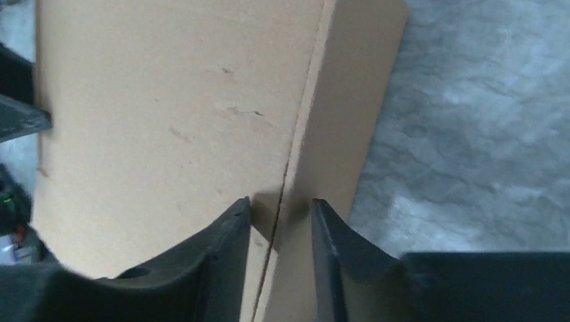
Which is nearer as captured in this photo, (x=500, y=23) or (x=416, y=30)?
(x=500, y=23)

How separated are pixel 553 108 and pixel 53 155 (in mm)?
319

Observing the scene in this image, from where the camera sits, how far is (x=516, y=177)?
0.463 ft

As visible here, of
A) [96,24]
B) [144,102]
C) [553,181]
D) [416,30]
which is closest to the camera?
[553,181]

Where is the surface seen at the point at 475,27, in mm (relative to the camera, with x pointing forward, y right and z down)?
(144, 79, -55)

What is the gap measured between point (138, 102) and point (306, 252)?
0.389ft

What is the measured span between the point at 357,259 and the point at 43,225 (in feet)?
1.077

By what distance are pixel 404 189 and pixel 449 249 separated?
3.4 centimetres

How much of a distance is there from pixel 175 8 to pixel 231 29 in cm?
3.7

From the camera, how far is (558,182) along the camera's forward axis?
0.435 ft

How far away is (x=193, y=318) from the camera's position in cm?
6.3

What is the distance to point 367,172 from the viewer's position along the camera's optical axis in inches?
7.22

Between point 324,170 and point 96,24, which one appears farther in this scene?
point 96,24

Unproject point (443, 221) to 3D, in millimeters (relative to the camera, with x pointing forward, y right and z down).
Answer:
(162, 73, 28)

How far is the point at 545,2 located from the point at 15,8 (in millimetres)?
568

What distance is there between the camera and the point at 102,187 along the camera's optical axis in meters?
0.232

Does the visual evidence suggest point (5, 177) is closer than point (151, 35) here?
No

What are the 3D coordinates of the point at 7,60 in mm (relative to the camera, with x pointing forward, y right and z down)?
(323, -248, -90)

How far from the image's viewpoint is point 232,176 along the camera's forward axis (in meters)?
0.156

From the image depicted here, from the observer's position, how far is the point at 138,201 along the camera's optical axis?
206 mm

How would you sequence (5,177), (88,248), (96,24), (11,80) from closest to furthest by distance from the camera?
1. (96,24)
2. (88,248)
3. (11,80)
4. (5,177)

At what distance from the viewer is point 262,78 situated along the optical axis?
0.454 ft

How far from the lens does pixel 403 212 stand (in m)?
0.174
